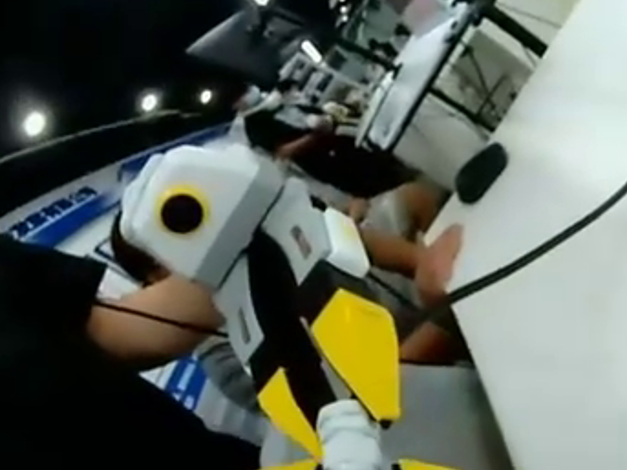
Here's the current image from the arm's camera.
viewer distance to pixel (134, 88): 3415 millimeters
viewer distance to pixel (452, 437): 278 millimeters
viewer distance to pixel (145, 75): 3472 millimeters
